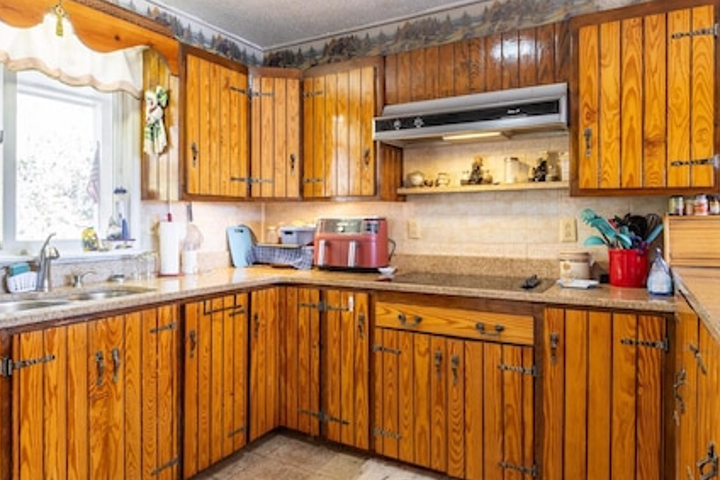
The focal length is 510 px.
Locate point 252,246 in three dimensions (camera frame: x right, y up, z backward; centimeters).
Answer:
(-76, -5, -350)

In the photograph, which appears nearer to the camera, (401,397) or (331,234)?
(401,397)

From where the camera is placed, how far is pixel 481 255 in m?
3.01

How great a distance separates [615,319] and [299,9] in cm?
236

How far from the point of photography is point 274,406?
284 cm

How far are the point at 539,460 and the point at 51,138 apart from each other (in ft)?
8.98

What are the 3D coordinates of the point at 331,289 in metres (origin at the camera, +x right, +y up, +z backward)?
(-0.16, -0.27, -2.74)

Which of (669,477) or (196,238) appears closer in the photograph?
(669,477)

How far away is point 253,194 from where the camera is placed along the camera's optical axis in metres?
3.14

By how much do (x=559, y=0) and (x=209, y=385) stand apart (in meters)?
2.71

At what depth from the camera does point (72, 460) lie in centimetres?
175

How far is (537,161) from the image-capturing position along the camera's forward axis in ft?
9.40

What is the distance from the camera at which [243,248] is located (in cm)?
344

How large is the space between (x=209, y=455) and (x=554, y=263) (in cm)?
201

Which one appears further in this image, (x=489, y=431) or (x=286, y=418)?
(x=286, y=418)

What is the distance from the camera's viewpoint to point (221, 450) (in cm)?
246

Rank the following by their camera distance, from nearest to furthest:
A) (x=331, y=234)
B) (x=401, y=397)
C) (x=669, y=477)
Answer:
(x=669, y=477)
(x=401, y=397)
(x=331, y=234)

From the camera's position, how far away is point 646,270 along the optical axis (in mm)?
2496

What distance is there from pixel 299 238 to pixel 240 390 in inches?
43.2

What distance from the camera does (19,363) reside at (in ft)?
5.15

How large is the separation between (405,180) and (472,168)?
1.33 ft

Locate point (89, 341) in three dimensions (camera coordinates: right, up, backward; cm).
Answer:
(-101, -38, -180)

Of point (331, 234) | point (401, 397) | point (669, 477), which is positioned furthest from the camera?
point (331, 234)
